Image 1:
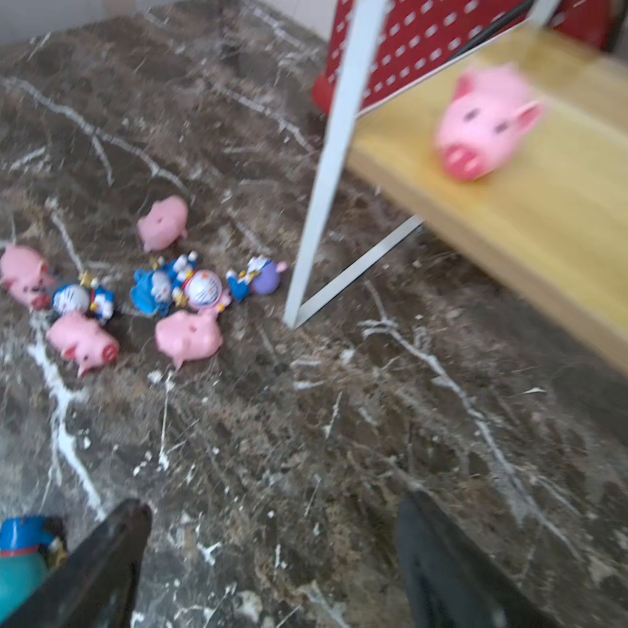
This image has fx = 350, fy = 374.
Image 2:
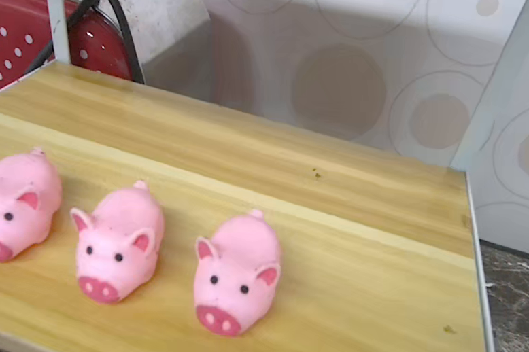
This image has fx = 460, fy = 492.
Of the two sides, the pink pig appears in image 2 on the left.
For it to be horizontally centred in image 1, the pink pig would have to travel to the left.
